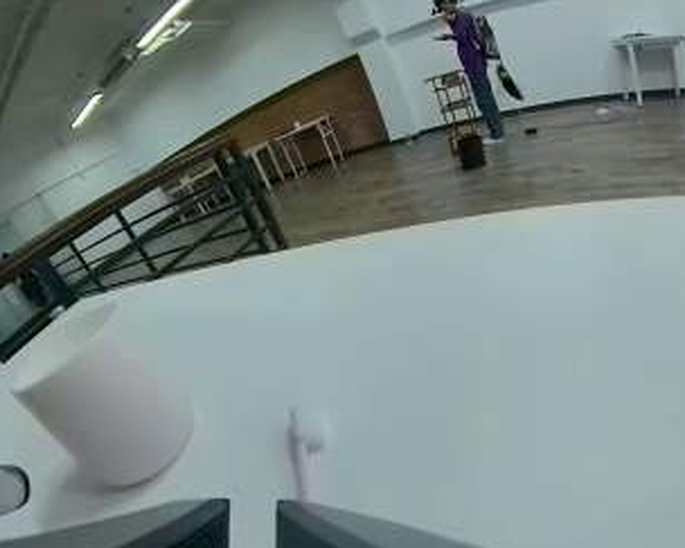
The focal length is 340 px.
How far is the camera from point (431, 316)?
228 millimetres

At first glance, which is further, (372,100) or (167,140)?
(167,140)

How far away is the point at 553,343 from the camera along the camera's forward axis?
0.579 feet

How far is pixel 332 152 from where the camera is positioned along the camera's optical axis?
5.579 metres

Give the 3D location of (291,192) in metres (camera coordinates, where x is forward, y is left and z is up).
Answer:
(4.708, 0.670, 1.133)

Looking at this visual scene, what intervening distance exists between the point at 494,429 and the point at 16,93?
642.0cm

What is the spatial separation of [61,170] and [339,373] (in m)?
7.119

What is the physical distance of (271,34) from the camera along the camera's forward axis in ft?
15.505

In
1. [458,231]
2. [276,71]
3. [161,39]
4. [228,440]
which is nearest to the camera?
[228,440]

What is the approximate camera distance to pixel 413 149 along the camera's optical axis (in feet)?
14.401

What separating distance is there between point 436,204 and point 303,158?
3.782 meters

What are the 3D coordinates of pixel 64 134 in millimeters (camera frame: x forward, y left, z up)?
(4854, 4892, 2860)

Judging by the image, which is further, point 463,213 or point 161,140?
point 161,140

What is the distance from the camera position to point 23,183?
437.8 cm

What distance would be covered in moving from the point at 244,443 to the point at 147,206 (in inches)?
242.97

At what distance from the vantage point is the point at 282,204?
4334 mm

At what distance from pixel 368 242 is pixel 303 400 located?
8.08 inches

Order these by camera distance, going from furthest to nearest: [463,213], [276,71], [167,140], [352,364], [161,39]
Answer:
[167,140] > [276,71] > [161,39] > [463,213] > [352,364]

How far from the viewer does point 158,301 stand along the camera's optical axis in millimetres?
457

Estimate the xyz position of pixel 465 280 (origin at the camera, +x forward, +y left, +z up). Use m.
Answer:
(0.251, -0.089, -0.004)

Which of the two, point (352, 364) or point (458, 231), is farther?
point (458, 231)

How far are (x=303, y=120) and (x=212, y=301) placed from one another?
5681 millimetres

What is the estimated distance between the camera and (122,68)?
4.073m
